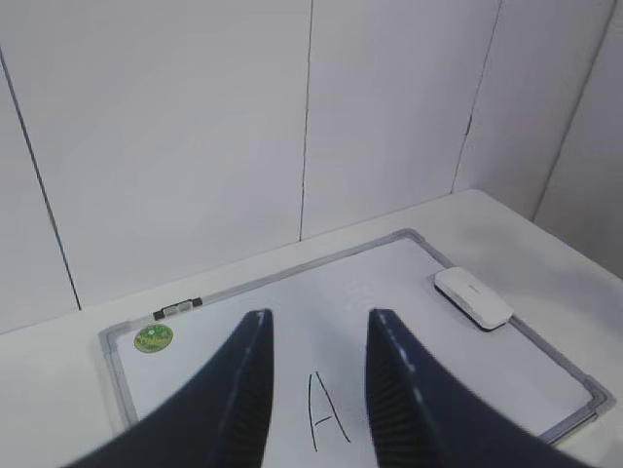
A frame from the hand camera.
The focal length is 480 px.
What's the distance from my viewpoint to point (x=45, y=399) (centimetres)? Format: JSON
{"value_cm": 63.8}
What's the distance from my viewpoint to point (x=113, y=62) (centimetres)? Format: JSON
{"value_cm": 59.5}
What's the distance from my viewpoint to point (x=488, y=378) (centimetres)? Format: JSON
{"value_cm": 69.0}
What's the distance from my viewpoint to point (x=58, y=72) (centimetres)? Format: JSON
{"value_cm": 57.0}
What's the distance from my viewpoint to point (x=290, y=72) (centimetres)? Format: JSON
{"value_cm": 73.0}
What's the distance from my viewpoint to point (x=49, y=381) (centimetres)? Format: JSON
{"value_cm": 65.9}
